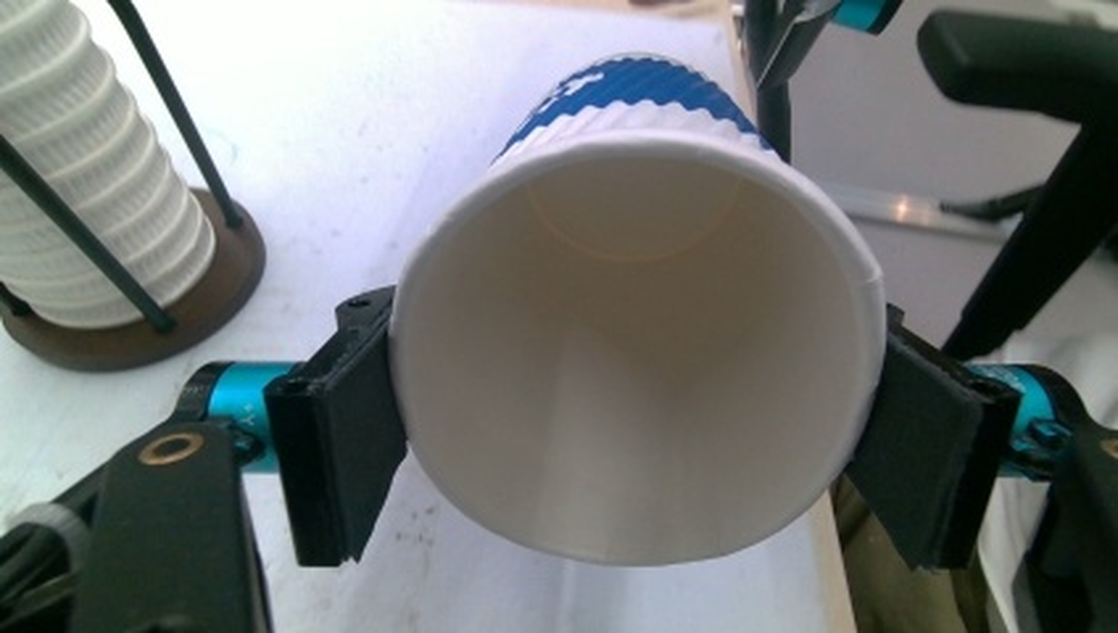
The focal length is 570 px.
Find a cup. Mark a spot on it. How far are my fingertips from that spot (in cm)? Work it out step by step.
Where the fingertips would meet: at (608, 353), depth ≈ 11.4 cm
Cup: at (634, 367), depth ≈ 12.9 cm
Forward = object depth - fingertip depth = 12.9 - 11.4 = 1.5 cm
Right of the fingertips ≈ 0.7 cm
Down from the fingertips ≈ 0.4 cm
Total distance = √(forward² + right² + down²) = √(1.5² + 0.7² + 0.4²) = 1.7 cm
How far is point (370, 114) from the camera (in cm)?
36.0
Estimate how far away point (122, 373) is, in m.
0.244
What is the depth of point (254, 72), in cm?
38.4
